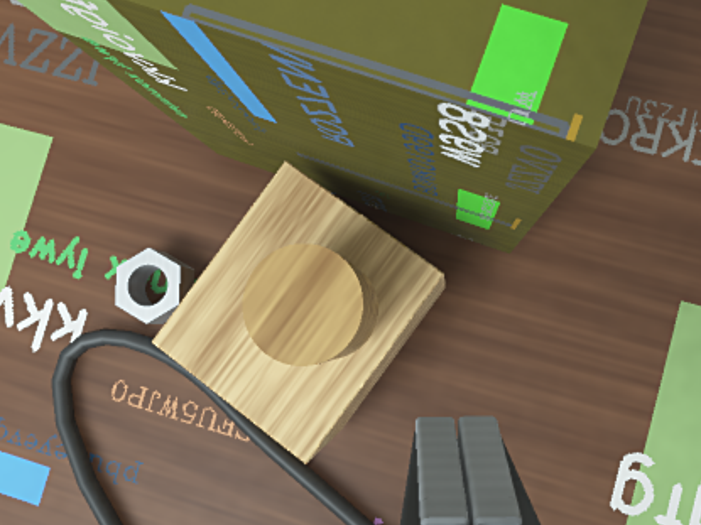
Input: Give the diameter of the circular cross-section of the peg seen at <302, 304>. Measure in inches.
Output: 1.2
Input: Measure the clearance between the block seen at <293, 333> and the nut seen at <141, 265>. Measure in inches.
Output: 0.7
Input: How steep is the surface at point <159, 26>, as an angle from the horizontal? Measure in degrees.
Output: 90
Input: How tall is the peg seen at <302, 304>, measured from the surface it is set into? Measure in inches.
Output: 1.3
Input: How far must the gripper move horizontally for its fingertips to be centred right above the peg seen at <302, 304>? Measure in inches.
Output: 1.8
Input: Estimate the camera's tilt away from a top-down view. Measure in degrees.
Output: 12
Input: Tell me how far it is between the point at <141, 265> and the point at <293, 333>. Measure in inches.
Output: 4.5
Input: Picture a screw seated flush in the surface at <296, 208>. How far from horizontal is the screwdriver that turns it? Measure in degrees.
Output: 90
